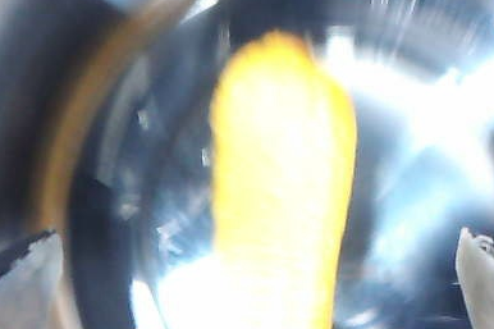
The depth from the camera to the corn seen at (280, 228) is 0.169 m.
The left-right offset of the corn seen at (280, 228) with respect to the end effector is 0.003 m to the right.
